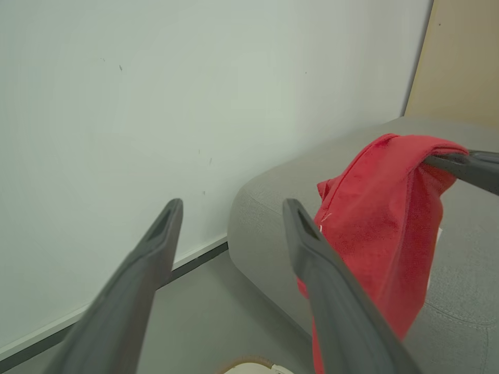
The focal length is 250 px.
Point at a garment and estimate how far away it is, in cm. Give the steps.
Location: (377, 218)
Edge pixels: (320, 209), (435, 243)
Size in the image = sqrt((435 - 320)**2 + (243 - 209)**2) = 120 px
True size ~ 9.9 cm
Depth = focal length * true size / size in the image = 250 * 9.9 / 120 = 20.6 cm
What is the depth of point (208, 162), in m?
0.698
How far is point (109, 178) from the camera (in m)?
0.546
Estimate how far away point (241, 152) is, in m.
0.760
